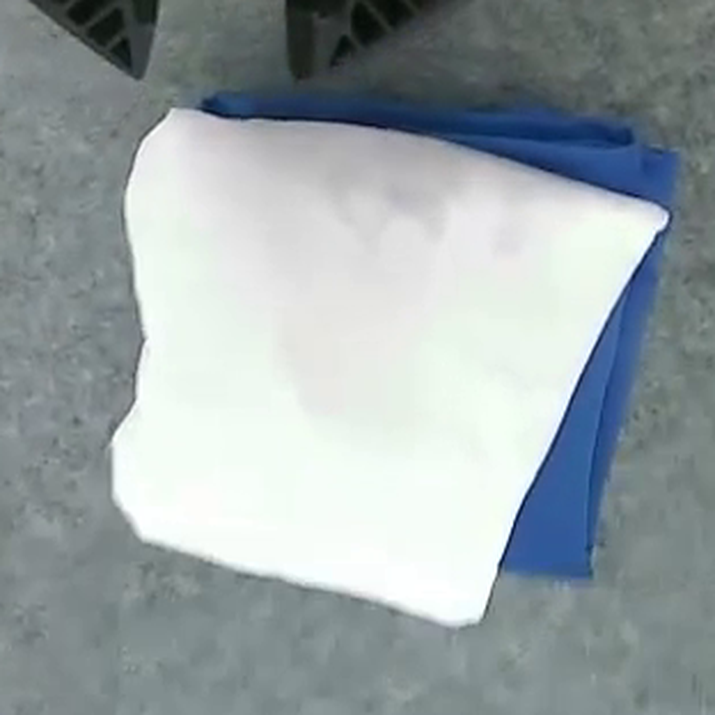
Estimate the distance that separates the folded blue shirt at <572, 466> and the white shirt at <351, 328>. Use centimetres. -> 7.5cm
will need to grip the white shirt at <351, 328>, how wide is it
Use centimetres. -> 12.1cm
